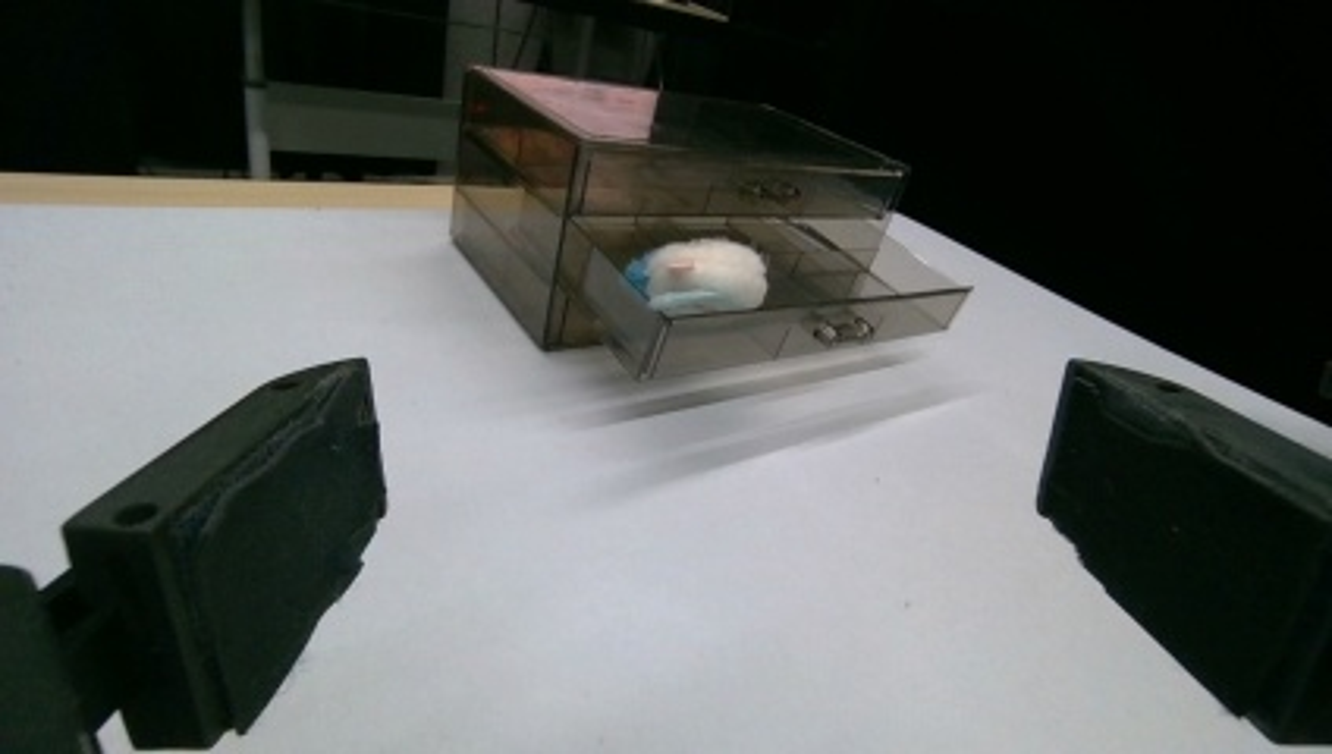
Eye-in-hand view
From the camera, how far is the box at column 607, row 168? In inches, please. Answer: Roughly 11.7 inches from the viewpoint.
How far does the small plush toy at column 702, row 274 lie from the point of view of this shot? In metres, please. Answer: Depth: 0.275 metres.
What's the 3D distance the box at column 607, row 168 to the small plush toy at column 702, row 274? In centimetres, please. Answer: approx 6.8 centimetres
